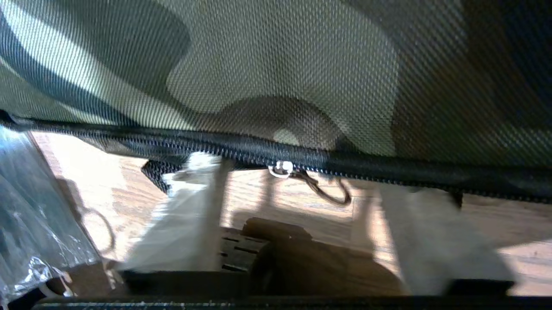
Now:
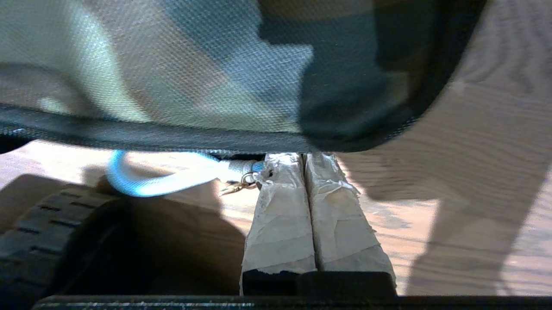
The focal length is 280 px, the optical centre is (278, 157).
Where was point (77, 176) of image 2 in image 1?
[225, 219]
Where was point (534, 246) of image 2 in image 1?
out of view
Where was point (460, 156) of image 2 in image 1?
out of view
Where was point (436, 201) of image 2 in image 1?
out of view
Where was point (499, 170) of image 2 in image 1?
out of view
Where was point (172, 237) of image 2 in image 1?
[316, 281]
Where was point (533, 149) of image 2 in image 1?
out of view
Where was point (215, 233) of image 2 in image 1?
[365, 279]
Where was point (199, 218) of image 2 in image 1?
[348, 261]
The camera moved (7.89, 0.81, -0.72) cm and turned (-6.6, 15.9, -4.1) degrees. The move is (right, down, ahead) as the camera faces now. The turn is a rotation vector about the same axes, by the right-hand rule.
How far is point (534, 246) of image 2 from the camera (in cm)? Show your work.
Match in image 1: out of view, so can't triangulate
Depth ~ 32.3 cm
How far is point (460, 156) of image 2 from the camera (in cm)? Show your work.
Match in image 1: out of view, so can't triangulate
Depth ~ 27.6 cm
